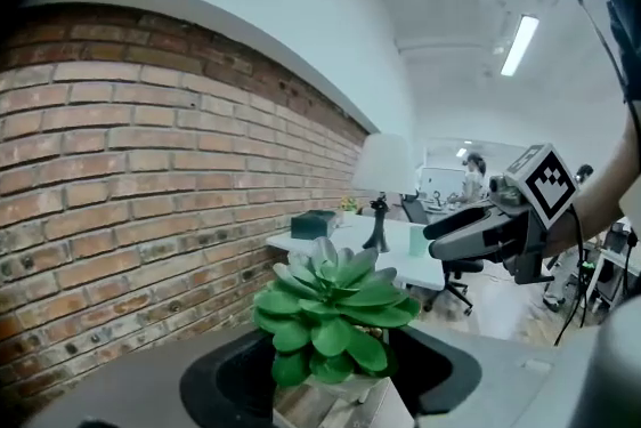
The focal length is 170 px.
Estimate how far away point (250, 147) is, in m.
0.546
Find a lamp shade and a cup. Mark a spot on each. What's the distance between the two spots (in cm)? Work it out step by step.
Lamp shade: pixel (383, 168), depth ≈ 45.3 cm
Cup: pixel (419, 243), depth ≈ 52.0 cm
Offset across the image ≈ 25.2 cm
Depth offset = 52.0 − 45.3 = 6.7 cm
Straight-line distance = √(offset across the image² + depth offset²) = √(25.2² + 6.7²) = 26.1 cm
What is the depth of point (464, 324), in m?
1.171
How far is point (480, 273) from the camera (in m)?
2.086
